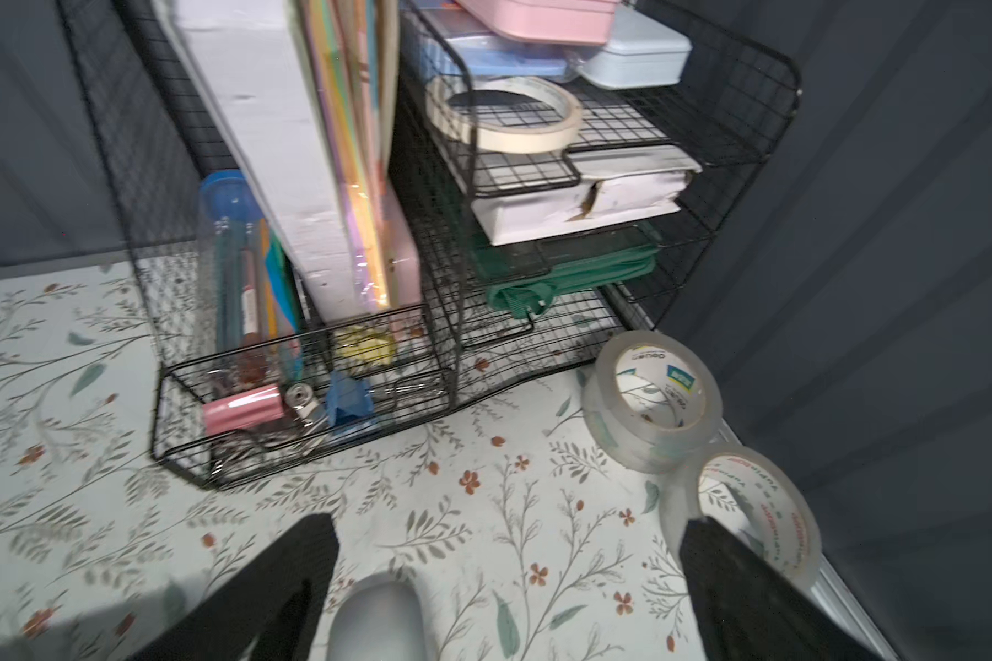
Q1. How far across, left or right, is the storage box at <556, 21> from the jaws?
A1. 0.024 metres right

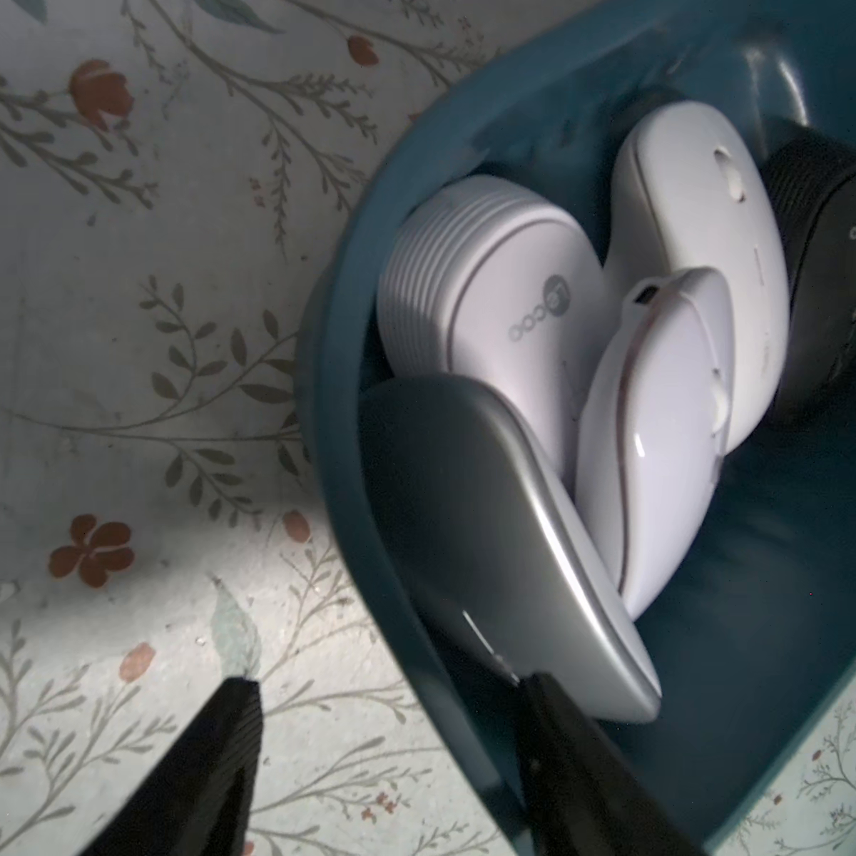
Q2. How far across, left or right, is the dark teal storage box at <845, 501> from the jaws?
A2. 0.158 metres right

